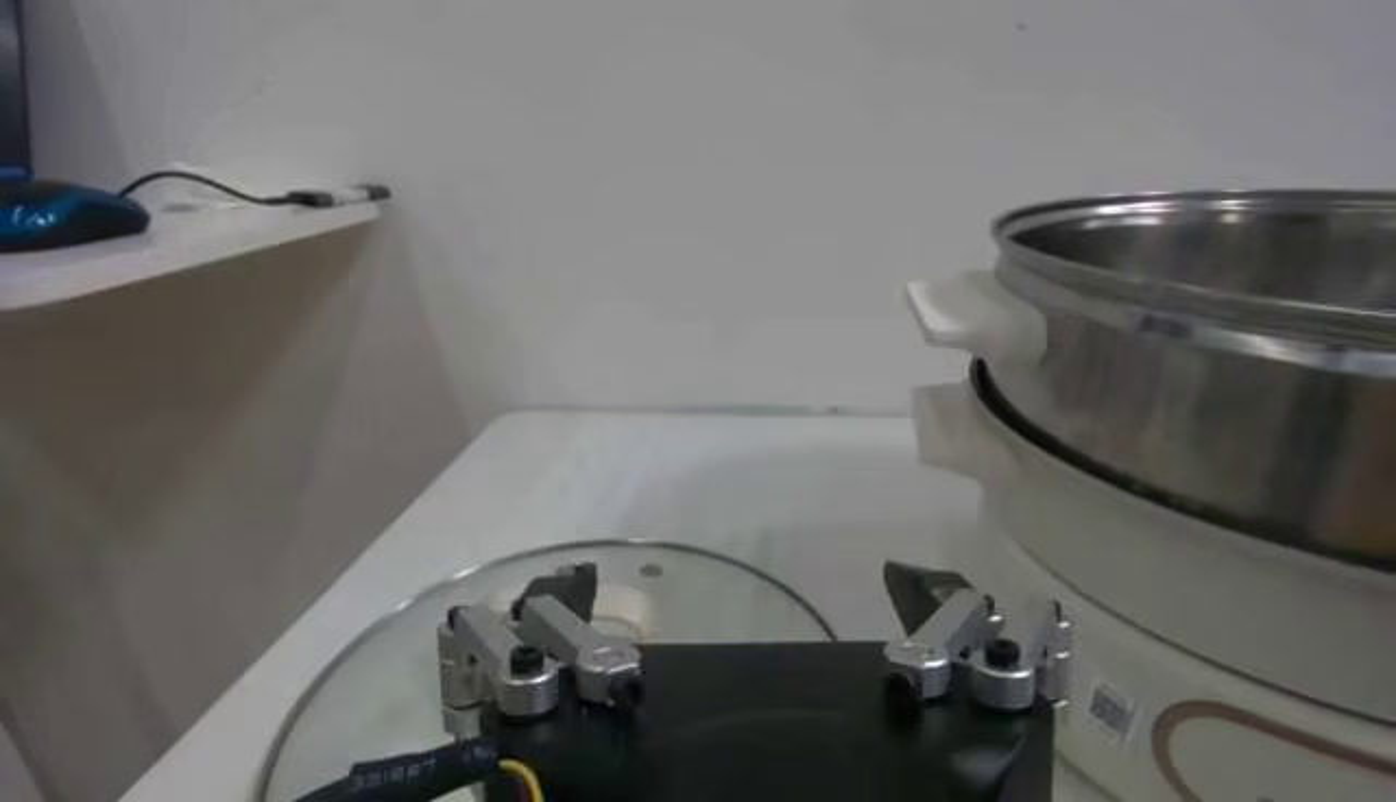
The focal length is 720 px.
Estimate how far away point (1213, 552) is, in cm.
23.4
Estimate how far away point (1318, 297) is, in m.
0.386
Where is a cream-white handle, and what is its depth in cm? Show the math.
Pixel: (976, 319)
Edge pixels: (917, 317), (1043, 317)
Span in the image = 1043 - 917 = 126 px
Actual span ~ 4.8 cm
Depth = focal length * actual span / span in the image = 720 * 4.8 / 126 = 27.4 cm
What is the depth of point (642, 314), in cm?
67.8
